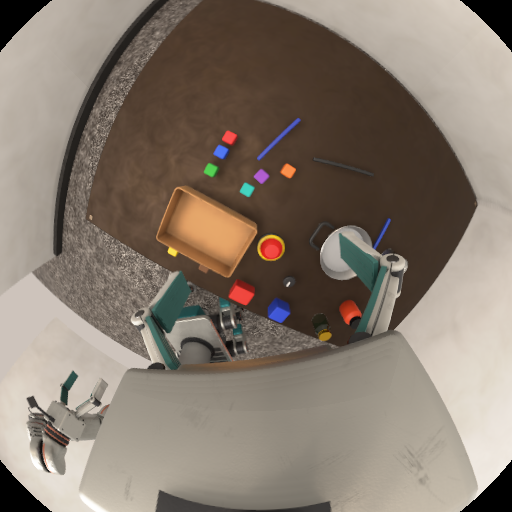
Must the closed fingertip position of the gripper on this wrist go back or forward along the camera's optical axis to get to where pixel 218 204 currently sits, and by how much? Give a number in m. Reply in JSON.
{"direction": "forward", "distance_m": 0.290}

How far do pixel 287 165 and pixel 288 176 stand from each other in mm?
27

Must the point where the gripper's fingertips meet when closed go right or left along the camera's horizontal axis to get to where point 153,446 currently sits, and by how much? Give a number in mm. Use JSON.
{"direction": "left", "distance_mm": 29}

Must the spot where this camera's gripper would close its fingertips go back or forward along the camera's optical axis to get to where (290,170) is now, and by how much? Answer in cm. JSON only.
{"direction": "forward", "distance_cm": 25.4}

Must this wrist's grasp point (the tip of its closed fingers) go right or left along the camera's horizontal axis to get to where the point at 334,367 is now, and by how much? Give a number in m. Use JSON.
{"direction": "right", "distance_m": 0.016}

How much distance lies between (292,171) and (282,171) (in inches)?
0.93

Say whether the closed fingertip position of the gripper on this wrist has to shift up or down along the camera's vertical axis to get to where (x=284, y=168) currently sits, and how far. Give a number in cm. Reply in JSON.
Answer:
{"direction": "up", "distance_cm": 21.1}

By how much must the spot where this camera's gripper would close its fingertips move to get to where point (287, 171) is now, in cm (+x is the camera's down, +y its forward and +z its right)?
(-20.4, 25.5, 7.0)

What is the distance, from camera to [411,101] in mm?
334

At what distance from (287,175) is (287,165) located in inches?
0.95

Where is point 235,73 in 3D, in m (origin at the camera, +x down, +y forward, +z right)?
(-0.458, 0.344, -0.051)

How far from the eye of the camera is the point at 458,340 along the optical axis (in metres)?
0.901

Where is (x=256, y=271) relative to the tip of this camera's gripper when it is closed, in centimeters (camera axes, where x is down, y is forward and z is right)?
(3.7, 39.3, -0.3)

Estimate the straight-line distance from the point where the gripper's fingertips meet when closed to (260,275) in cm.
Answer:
40.1

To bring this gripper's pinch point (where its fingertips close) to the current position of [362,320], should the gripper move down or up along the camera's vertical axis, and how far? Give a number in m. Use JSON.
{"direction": "down", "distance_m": 0.020}

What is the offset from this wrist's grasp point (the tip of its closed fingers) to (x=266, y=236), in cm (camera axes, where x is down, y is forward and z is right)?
(-5.7, 33.1, 2.3)

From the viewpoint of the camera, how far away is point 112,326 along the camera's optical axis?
5.613 ft

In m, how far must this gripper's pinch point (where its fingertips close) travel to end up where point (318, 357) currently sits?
0.128

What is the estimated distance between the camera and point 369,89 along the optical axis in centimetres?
34.1

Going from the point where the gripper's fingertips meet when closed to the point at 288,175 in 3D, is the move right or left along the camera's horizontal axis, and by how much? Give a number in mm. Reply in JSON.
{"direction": "right", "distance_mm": 72}
